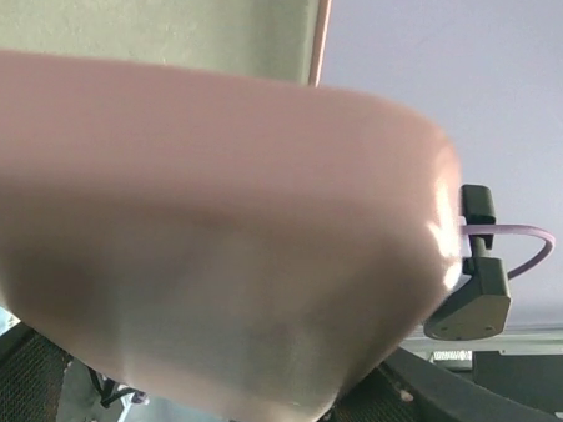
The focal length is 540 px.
- Depth of point (365, 405) from the viewer (inches)? Just the number.
= 4.3
- Depth of point (234, 167) from the viewer (inches)? Just the number.
= 2.6
- Depth of point (346, 101) from the viewer (inches)? Just the number.
= 2.7
- Depth of point (335, 61) from the viewer (inches)? Just the number.
= 30.5
- Depth of point (71, 146) from the viewer (inches)? Just the number.
= 2.6
